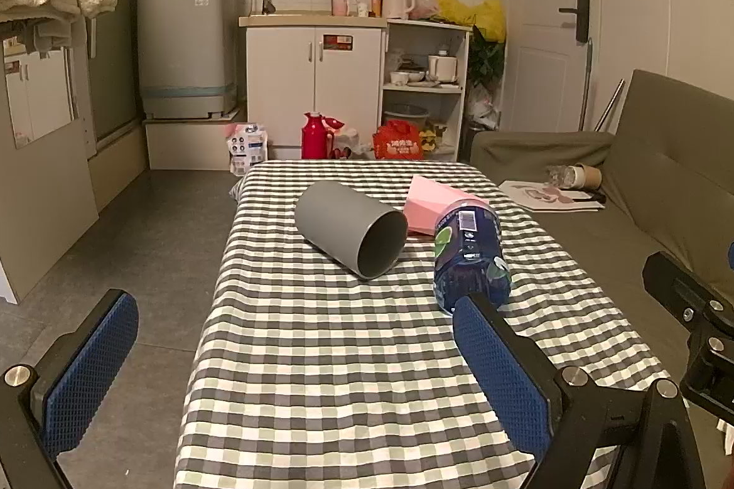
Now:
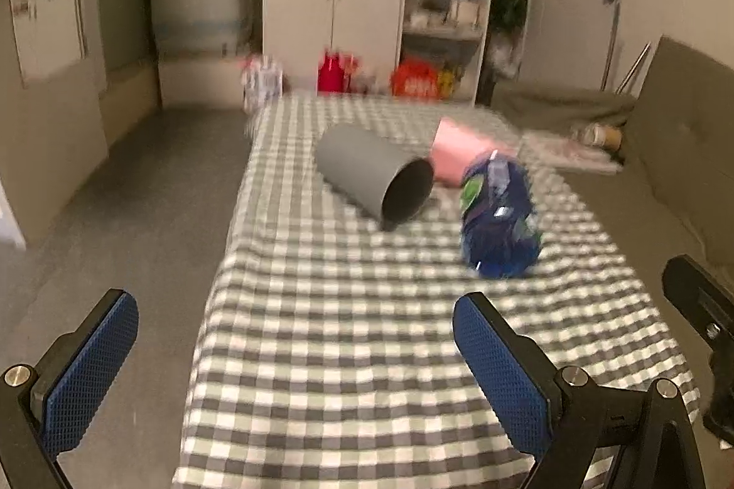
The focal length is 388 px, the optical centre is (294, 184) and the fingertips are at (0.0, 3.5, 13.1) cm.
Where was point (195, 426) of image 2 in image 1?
[186, 460]
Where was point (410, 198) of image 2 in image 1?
[385, 249]
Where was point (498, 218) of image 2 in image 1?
[470, 261]
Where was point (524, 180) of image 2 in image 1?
[495, 224]
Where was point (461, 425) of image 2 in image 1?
[440, 452]
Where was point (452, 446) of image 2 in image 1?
[432, 471]
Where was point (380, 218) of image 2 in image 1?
[357, 269]
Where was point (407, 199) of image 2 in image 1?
[383, 250]
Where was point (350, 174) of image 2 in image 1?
[328, 227]
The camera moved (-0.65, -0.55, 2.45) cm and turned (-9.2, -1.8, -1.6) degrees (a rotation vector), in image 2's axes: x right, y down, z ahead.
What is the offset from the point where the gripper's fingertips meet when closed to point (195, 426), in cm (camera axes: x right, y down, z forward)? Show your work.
In image 1: (186, 460)
Lens distortion: too large to triangulate
Depth ≈ 18.3 cm
Right of the camera ≈ -5.6 cm
Down from the camera ≈ 13.7 cm
Offset = (right, down, depth) - fingertips = (-5.6, 13.7, 18.3) - (0.0, 3.5, 13.1) = (-5.6, 10.2, 5.2) cm
Between the fingers? no
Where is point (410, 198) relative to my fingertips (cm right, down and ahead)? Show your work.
In image 1: (385, 249)
Lens distortion: too large to triangulate
Depth ≈ 35.7 cm
Right of the camera ≈ 11.0 cm
Down from the camera ≈ 1.4 cm
Offset = (right, down, depth) - fingertips = (11.0, 1.4, 35.7) - (0.0, 3.5, 13.1) = (11.0, -2.1, 22.6) cm
Between the fingers? no
